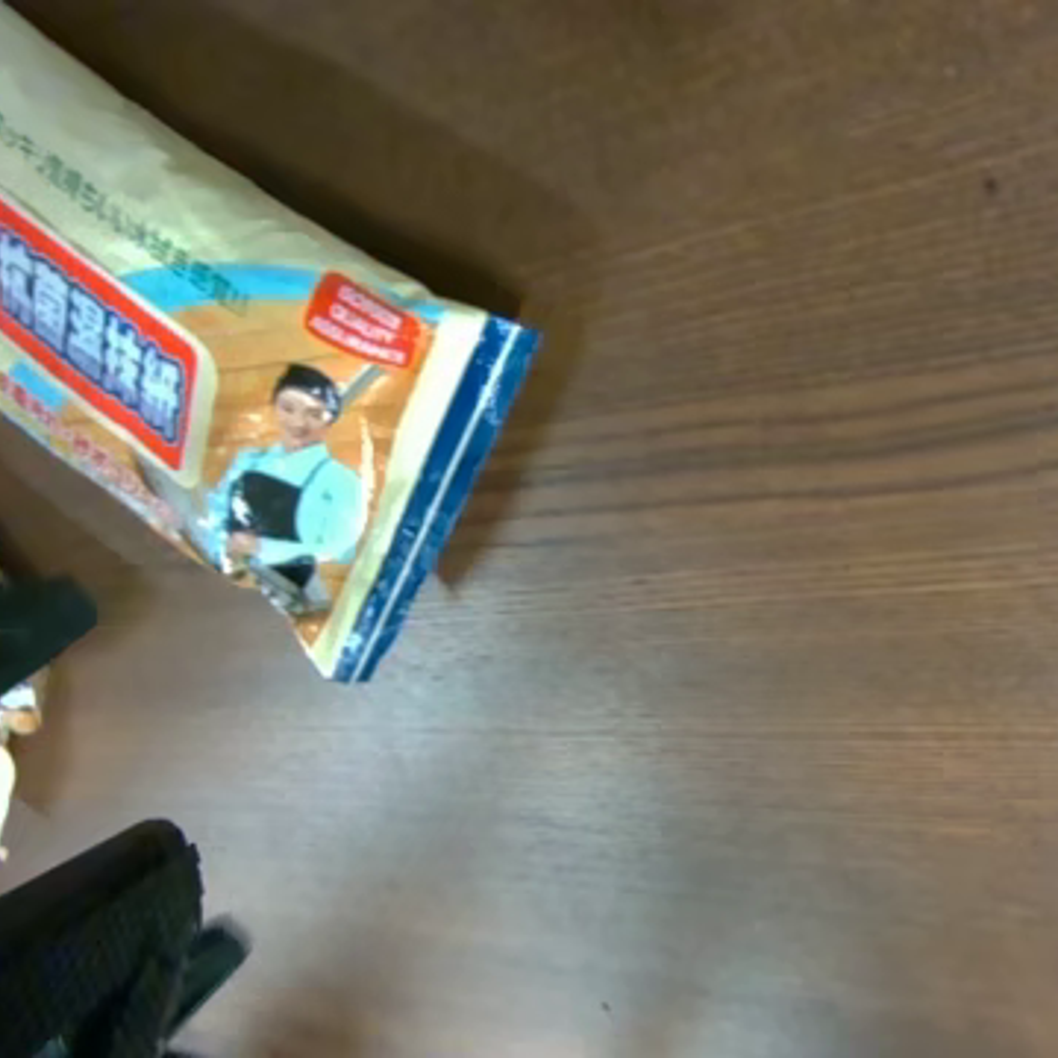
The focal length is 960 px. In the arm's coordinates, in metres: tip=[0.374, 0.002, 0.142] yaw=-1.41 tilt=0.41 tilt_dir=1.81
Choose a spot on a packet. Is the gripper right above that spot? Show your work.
Packet: pixel (245, 377)
Going straight down, the gripper lands at: (916, 411)
Error right in the picture ≈ -0.169 m
Error up in the picture ≈ -0.003 m
Picture right, in the arm's axes = (cos(yaw), sin(yaw)) = (cos(-1.41), sin(-1.41)) = (0.160, -0.987)
Picture up, in the arm's axes = (-sin(yaw), cos(yaw)) = (0.987, 0.160)
Move = error right × picture right + error up × picture up = -0.169 × (0.160, -0.987) + (-0.003) × (0.987, 0.160) = (-0.030, 0.166) m
New position = tip + move = (0.374, 0.002) + (-0.030, 0.166) = (0.344, 0.168) m
Length of the move = √((-0.030)² + 0.166²) = 0.169 m
Lined up (within 0.02 m)? 0.169 ≥ 0.02, so no
